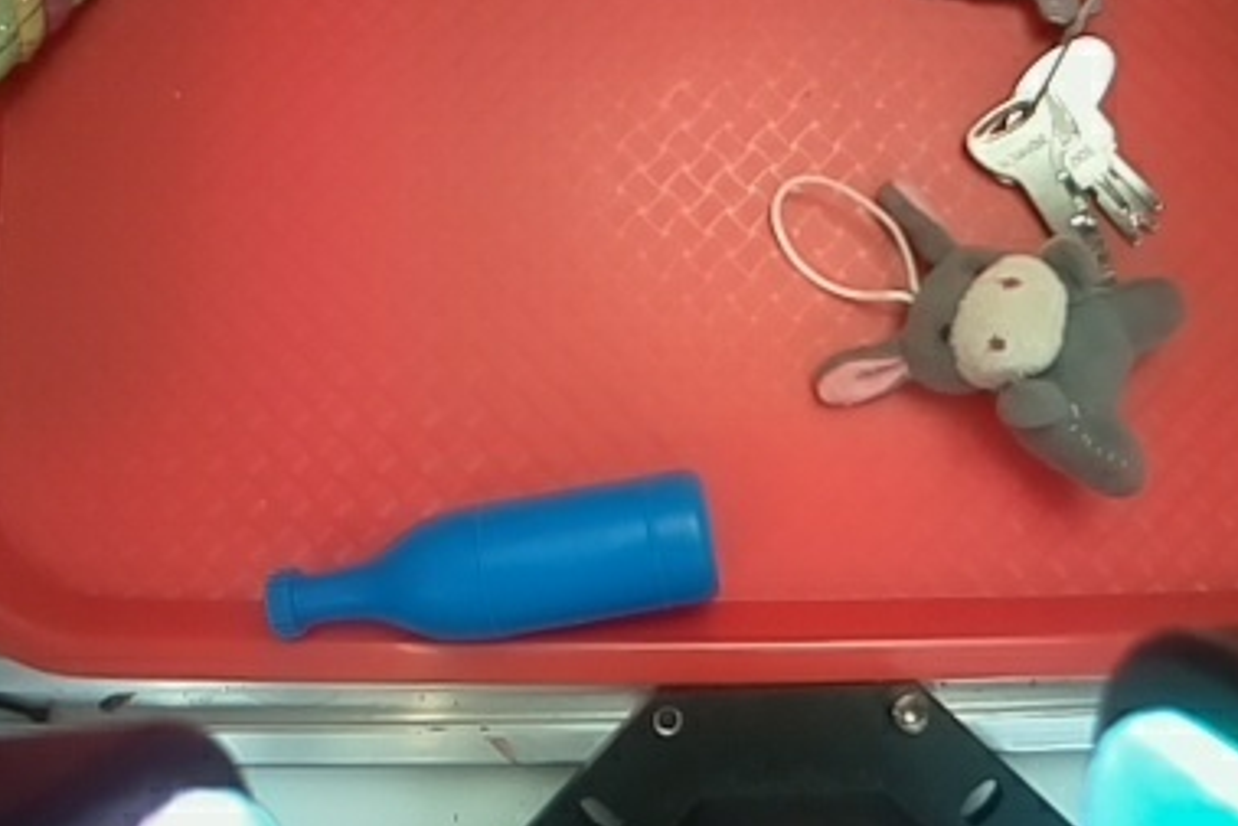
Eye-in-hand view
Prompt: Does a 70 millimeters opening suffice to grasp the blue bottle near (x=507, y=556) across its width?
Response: Yes.

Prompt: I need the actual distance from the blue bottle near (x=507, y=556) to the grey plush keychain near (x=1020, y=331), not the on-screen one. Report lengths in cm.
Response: ~13.3 centimeters.

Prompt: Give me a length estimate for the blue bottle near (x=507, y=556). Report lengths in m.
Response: ~0.110 meters.

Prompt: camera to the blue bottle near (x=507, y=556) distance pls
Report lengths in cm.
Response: ~25.1 centimeters.

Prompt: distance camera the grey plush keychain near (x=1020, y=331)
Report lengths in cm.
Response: ~25.8 centimeters.

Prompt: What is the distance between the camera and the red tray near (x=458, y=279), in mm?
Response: ~281 millimeters.

